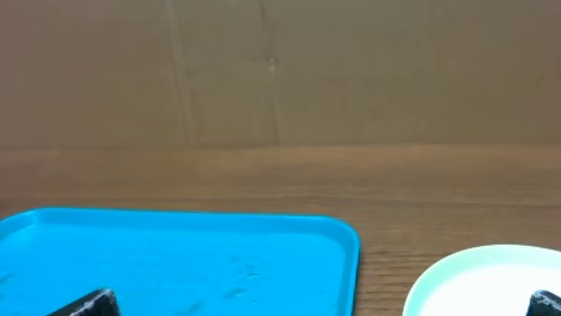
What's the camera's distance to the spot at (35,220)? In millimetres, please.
~515 millimeters
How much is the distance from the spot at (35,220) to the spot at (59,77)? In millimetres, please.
~280 millimeters
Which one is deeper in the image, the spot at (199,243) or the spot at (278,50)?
The spot at (278,50)
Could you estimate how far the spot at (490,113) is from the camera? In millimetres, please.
~559 millimeters
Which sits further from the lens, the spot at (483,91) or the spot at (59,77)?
The spot at (59,77)
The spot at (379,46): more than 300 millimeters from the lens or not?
Yes
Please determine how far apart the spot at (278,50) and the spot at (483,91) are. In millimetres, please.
~289 millimeters
